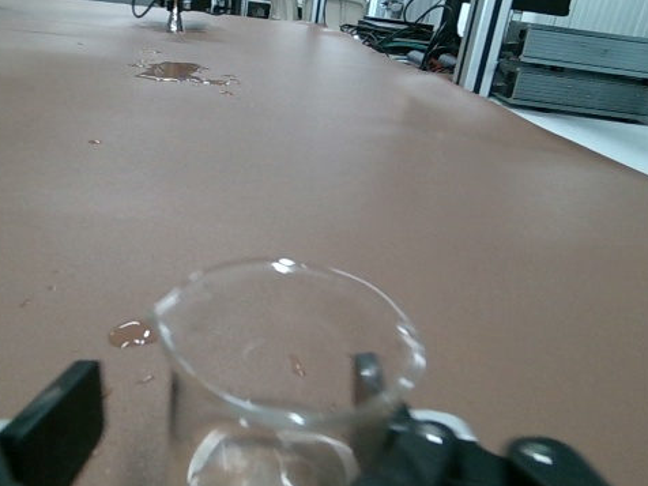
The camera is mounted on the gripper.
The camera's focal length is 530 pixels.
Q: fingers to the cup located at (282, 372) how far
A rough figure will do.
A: 20 mm.
